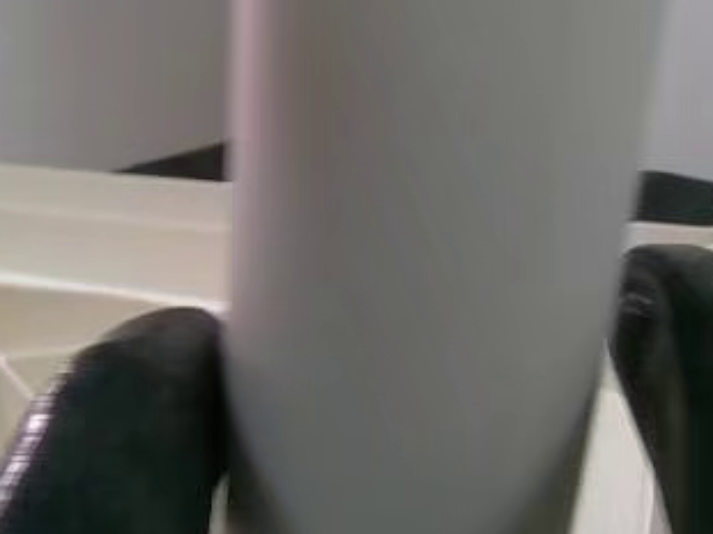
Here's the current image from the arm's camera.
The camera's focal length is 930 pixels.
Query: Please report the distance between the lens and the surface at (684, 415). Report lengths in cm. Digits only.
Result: 7.5
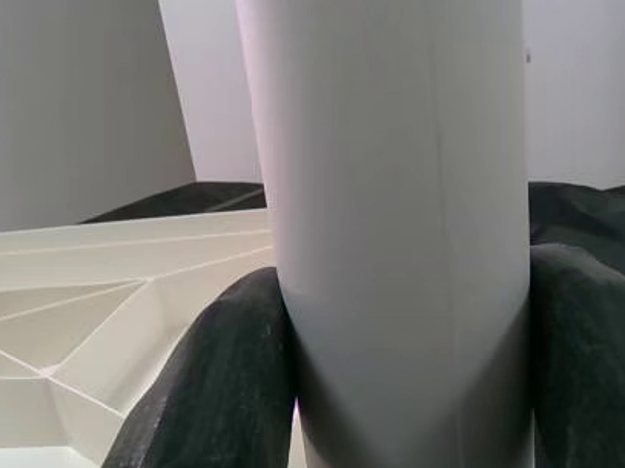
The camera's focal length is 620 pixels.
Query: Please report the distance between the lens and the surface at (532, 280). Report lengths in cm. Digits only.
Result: 8.0
